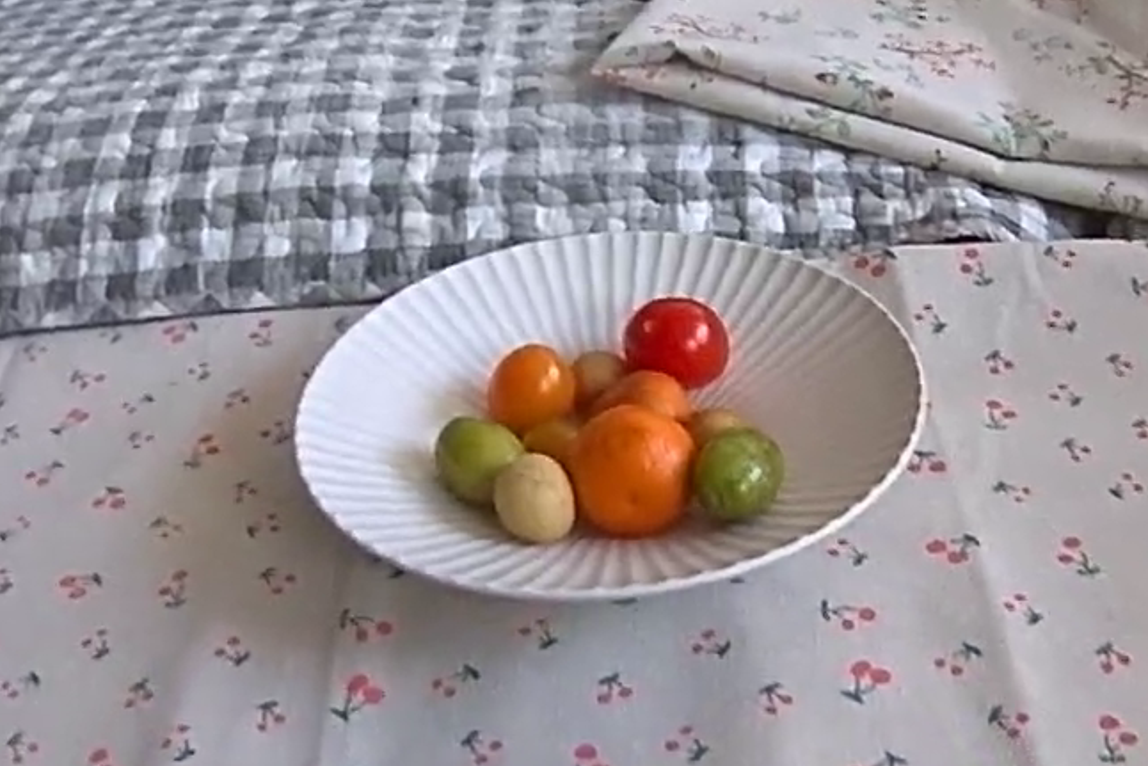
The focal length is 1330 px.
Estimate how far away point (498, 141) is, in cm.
59.6
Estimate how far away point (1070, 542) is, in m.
0.426
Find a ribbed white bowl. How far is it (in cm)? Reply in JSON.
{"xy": [832, 398], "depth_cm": 45.9}
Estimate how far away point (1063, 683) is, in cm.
37.8
